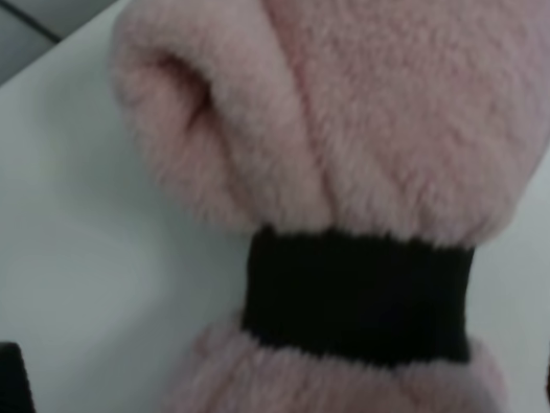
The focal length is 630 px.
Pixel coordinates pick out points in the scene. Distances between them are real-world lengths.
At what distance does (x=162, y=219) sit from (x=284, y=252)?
6.4 cm

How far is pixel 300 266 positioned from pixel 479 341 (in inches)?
2.68

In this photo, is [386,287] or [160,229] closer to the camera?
[386,287]

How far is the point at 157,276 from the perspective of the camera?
0.20 m

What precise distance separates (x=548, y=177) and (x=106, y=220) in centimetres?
13.4

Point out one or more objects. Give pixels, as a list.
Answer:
- black band [356, 294]

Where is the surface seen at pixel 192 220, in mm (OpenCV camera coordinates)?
(-26, 4, 196)

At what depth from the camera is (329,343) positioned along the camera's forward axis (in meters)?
0.14

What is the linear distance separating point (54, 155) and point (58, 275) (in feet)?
0.13

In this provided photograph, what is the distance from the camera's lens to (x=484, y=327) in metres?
0.18

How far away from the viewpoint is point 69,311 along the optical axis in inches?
7.78

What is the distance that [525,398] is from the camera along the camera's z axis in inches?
7.14

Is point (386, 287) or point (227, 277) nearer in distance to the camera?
point (386, 287)

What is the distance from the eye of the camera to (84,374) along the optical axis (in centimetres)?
19.5

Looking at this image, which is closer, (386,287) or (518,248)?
(386,287)

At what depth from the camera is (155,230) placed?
0.648 ft

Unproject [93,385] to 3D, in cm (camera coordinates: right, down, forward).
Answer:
(-5.6, 5.5, 19.4)

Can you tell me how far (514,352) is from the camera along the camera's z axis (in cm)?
18.3
